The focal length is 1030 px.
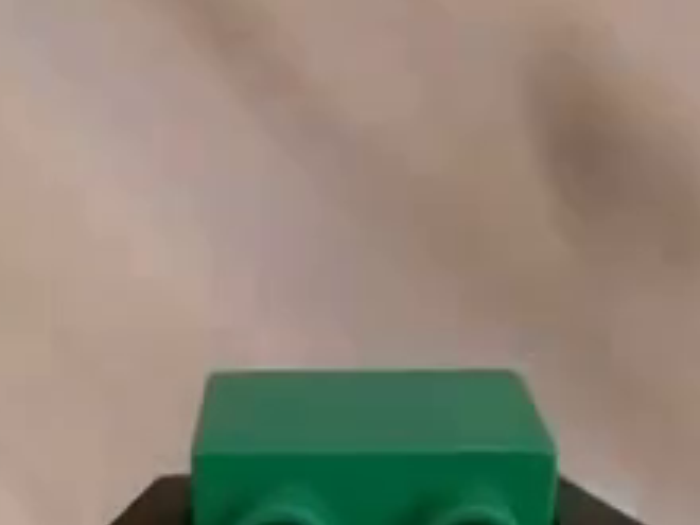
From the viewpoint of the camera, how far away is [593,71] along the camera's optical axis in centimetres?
16.6

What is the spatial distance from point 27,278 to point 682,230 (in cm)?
10.8

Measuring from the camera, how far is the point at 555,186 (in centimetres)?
16.8

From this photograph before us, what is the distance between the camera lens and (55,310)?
0.175m

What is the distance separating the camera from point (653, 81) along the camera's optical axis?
0.543 feet

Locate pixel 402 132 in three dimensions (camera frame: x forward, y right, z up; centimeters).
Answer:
(16.9, 0.8, 2.1)

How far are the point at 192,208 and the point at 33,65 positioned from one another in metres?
0.036

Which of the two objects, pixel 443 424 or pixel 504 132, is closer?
pixel 443 424

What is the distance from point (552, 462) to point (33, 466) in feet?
0.385

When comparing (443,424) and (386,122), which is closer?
(443,424)

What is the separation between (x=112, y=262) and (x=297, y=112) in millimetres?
40

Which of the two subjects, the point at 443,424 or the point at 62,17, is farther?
the point at 62,17

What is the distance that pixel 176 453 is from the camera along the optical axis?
0.175 meters

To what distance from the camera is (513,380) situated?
10.1 centimetres

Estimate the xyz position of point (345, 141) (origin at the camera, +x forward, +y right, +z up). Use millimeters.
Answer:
(169, -1, 19)

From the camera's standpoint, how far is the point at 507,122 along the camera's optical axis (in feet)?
0.549

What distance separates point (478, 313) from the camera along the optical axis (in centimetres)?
17.0

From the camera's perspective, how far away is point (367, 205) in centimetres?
17.0

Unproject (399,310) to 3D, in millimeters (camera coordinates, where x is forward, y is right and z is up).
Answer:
(171, 8, -8)

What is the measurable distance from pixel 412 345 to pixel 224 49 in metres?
0.057
